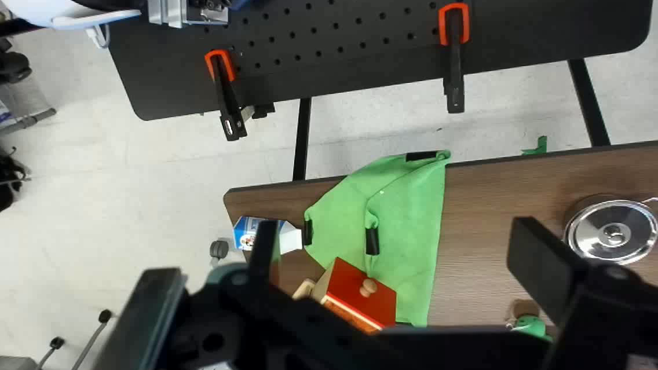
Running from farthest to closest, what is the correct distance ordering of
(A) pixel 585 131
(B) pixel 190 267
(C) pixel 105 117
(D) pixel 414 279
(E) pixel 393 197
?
(B) pixel 190 267, (C) pixel 105 117, (A) pixel 585 131, (D) pixel 414 279, (E) pixel 393 197

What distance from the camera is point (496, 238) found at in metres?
0.62

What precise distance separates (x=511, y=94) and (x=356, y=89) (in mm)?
806

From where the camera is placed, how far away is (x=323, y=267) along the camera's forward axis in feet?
2.33

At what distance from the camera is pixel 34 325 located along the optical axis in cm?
236.0

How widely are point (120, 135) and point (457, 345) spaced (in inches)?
67.82

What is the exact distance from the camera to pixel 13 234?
2024 mm

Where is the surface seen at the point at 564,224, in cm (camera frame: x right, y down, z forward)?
(32.2, 5.5, 58.5)

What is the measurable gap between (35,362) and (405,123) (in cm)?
265.1

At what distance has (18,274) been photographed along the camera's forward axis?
7.106 ft

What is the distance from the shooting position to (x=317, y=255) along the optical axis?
0.70 metres

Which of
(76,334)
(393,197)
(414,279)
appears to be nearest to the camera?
(393,197)

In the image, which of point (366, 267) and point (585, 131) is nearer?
point (366, 267)

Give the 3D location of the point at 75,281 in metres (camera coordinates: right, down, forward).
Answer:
(-1.253, 0.479, 2.086)

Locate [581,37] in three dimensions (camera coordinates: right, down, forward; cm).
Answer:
(27.4, -16.0, 46.7)

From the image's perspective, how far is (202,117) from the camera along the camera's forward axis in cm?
147.6

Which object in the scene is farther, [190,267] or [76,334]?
[76,334]

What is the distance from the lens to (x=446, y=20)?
47.0 centimetres

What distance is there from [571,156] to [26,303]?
8.800ft

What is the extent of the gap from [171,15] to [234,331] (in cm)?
49.1

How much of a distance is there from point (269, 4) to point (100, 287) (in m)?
2.01

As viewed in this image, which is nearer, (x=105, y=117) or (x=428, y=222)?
(x=428, y=222)

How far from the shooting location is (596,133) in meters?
0.83
